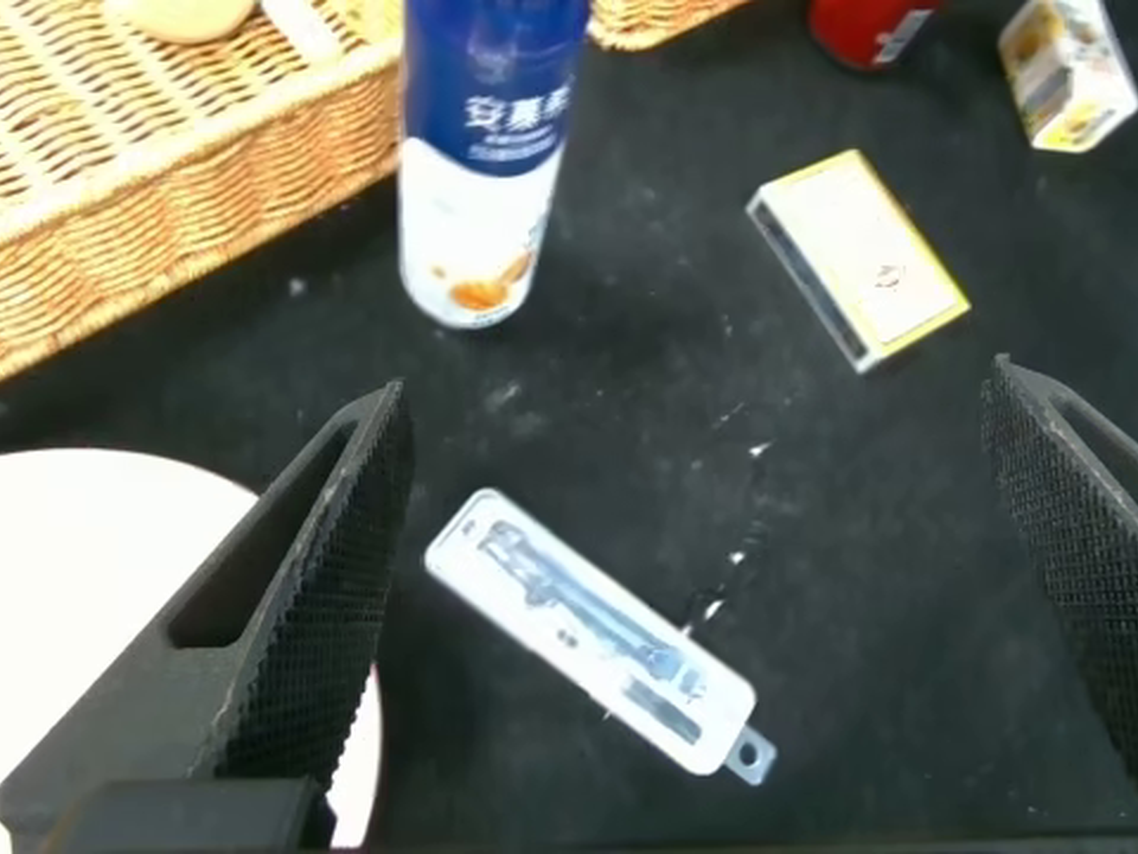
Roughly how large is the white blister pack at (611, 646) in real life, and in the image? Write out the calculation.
Physical span ≈ 14.5 cm
Endpoints: (448, 522), (769, 766)
Span in pixels = √((769 - 448)² + (766 - 522)²) = 403 px
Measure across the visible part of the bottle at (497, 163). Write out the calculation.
Physical span ≈ 4.6 cm
Endpoints: (402, 159), (558, 166)
Span in pixels = √((558 - 402)² + (166 - 159)²) = 156 px
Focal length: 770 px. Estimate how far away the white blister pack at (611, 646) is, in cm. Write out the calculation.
Depth = focal length · physical span / span in pixels = 770 · 14.5 / 403 = 27.7 cm
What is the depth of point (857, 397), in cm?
34.5
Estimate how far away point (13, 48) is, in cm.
29.1
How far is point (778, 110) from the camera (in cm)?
39.6
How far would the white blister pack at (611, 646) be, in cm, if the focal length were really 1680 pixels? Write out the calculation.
Depth = focal length · physical span / span in pixels = 1680 · 14.5 / 403 = 60.4 cm
